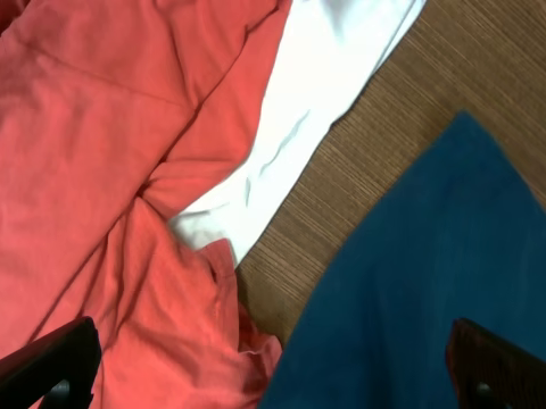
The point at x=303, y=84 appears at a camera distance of 10 in.
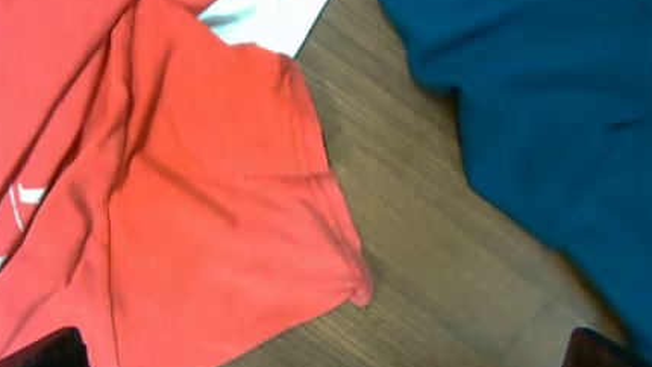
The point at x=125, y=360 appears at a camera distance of 10 in.
